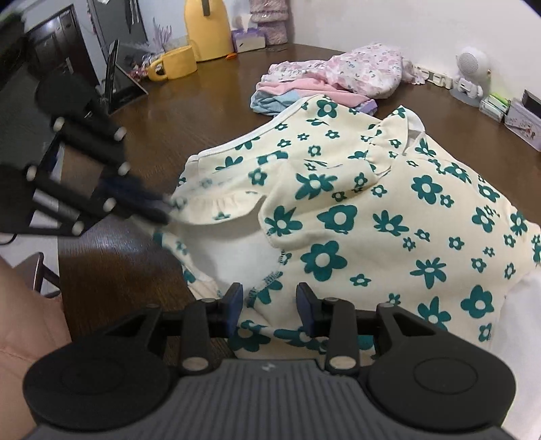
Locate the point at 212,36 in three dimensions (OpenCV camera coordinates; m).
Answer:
(-0.174, -0.590, 0.590)

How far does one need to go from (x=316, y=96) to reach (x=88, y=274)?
12.81 inches

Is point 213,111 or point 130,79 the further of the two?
point 130,79

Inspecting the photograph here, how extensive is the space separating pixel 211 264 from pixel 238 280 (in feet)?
0.08

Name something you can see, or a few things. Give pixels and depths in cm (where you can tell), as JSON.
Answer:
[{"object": "brown table", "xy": [189, 102], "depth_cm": 42.9}, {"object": "yellow mug", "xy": [176, 63], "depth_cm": 54.0}, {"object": "white figurine", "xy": [472, 73]}]

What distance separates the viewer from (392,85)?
326 mm

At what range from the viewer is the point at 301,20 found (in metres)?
0.65

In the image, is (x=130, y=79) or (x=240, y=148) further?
(x=130, y=79)

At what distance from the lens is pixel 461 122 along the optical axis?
0.32 m

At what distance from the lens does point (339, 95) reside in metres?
0.29

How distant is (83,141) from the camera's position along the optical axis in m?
0.13

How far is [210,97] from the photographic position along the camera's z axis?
0.43 m

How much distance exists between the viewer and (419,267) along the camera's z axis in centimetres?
16.7

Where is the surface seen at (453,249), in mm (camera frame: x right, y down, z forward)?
(151, 15, 170)

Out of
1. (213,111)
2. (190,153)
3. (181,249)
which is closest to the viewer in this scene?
(181,249)

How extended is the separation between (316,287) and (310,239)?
0.04 m

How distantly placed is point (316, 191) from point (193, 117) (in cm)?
29.1

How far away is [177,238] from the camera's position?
0.635ft
